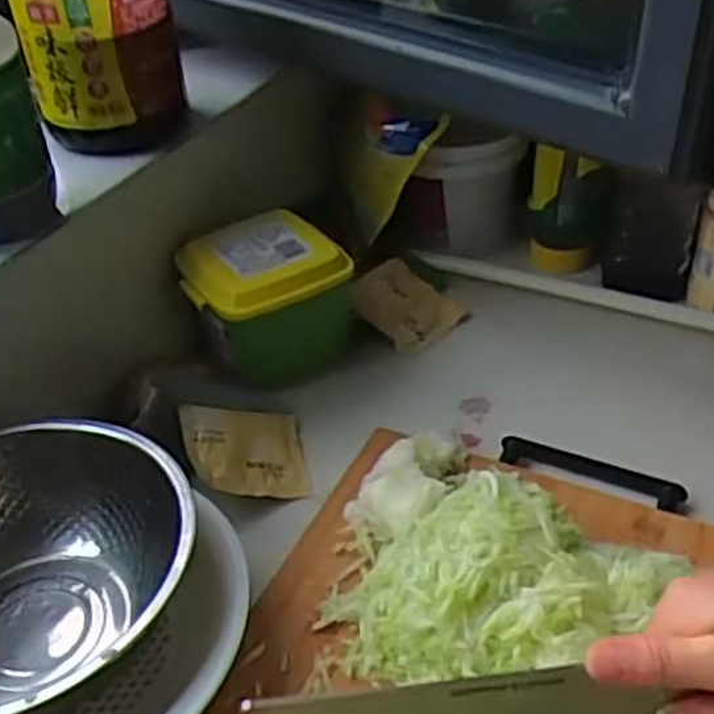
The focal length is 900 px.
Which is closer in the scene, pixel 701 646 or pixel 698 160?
pixel 701 646

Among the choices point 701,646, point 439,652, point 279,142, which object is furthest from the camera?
point 279,142

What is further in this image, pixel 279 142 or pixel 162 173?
pixel 279 142

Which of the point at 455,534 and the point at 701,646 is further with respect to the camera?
the point at 455,534

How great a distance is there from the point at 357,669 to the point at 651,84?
36.5 centimetres

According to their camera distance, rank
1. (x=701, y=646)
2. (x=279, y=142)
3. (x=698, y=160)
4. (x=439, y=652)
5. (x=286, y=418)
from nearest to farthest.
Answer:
(x=701, y=646), (x=439, y=652), (x=698, y=160), (x=286, y=418), (x=279, y=142)

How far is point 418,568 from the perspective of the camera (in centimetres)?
49.5

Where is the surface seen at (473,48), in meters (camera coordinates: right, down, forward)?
(0.077, -0.203, 0.604)

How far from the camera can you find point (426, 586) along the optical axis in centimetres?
48.7

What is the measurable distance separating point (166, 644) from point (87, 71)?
405mm

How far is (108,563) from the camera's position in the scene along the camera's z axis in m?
0.550

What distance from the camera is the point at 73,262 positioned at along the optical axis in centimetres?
66.1

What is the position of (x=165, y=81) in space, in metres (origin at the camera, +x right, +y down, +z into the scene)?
(-0.146, -0.210, 0.691)

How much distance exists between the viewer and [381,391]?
739 millimetres

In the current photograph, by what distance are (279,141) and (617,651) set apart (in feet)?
1.721

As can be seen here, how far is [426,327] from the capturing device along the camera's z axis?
2.510ft

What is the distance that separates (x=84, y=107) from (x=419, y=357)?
325 millimetres

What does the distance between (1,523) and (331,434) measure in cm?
27.4

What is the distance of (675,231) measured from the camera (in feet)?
2.458

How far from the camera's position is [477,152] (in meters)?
0.763

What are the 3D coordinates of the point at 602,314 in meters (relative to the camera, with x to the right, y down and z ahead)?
(0.208, -0.036, 0.768)

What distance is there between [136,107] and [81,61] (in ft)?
0.163

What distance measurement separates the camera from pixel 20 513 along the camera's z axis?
55.8 centimetres
